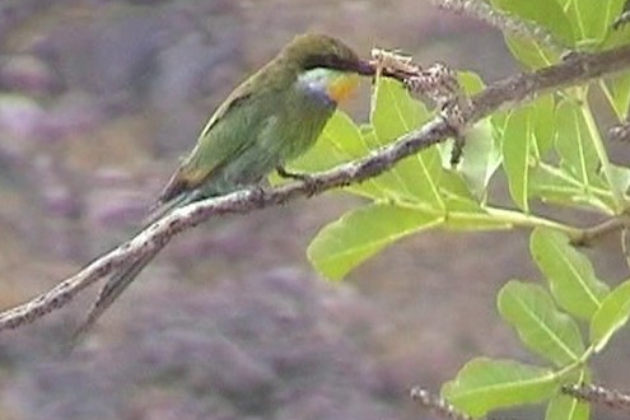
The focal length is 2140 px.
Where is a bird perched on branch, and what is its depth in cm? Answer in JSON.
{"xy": [252, 135], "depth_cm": 109.6}
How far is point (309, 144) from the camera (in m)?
1.028
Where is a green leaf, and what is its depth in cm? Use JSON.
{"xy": [365, 236], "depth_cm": 95.4}
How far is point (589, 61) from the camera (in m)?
0.770
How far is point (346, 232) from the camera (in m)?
0.955
